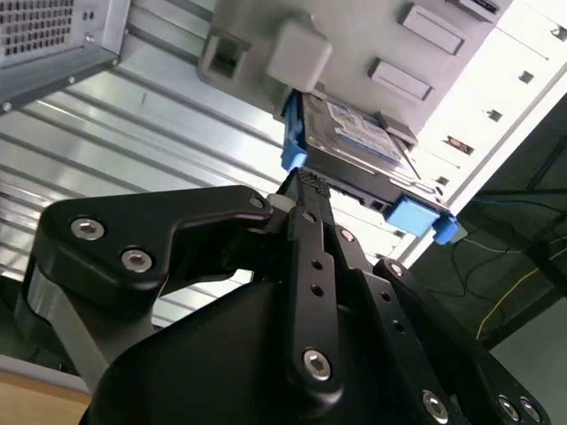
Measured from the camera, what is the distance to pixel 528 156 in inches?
47.26

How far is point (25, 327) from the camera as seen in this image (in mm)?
79

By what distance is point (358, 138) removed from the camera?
24.7 centimetres

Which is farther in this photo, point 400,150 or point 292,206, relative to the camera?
point 400,150

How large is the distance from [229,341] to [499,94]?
0.366m

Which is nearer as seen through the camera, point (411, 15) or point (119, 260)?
point (119, 260)

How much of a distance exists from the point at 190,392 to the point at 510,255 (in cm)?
166.5

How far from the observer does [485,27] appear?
29.1 centimetres

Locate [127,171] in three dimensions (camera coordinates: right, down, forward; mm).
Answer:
(-170, -44, 386)

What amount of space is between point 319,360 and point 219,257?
51mm

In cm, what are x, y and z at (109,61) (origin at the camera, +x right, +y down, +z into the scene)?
(-14.7, -12.8, 29.8)

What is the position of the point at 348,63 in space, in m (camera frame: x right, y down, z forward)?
(0.059, -0.131, 0.310)

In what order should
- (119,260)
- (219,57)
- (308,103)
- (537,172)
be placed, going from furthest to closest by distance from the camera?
(537,172) → (219,57) → (308,103) → (119,260)

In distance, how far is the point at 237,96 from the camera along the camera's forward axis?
13.11 inches

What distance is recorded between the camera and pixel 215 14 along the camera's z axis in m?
0.296

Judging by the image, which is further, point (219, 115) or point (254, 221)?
point (219, 115)

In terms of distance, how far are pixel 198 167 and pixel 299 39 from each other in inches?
9.10

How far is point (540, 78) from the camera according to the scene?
0.321 metres

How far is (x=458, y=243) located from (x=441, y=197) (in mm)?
1329

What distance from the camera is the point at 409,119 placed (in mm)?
336

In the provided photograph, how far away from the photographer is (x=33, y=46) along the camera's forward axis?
0.218m

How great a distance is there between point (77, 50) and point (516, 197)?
140.1 cm

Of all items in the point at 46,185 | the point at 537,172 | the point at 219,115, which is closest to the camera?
the point at 219,115
